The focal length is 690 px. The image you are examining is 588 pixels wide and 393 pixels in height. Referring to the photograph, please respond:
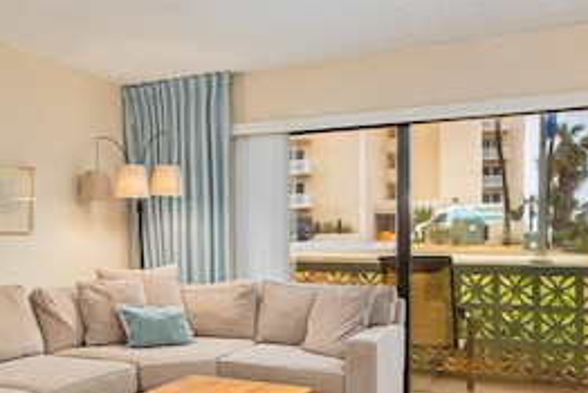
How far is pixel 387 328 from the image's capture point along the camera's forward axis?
409 centimetres

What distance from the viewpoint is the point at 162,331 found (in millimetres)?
4059

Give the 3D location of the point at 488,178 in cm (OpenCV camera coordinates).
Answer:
(119, -9, 485)

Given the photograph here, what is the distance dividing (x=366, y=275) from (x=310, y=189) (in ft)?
2.42

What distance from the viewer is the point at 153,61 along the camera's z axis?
4767 millimetres

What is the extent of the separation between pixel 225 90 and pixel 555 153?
84.7 inches

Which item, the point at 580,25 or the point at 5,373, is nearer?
the point at 5,373

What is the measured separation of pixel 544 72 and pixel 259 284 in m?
2.10

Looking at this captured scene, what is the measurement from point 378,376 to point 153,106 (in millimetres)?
2780

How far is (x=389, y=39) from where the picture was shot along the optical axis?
458cm

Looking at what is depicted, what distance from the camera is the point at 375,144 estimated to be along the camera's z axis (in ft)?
16.6

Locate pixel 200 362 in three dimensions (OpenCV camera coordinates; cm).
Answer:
(-51, 92, 373)

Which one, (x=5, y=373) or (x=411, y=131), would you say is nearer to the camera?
(x=5, y=373)

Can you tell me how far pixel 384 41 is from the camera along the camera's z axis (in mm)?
4623

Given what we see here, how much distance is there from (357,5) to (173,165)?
74.1 inches

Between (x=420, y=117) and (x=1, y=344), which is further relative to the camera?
(x=420, y=117)

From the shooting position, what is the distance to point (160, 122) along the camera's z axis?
208 inches

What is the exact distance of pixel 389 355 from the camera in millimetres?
3897

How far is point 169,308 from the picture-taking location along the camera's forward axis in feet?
13.9

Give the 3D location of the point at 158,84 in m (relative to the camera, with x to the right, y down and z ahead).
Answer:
(-1.06, -0.86, 5.31)

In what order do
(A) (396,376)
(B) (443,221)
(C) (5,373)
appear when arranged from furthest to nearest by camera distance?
(B) (443,221), (A) (396,376), (C) (5,373)

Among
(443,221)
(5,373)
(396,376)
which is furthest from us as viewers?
(443,221)

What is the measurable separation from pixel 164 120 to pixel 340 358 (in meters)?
2.36
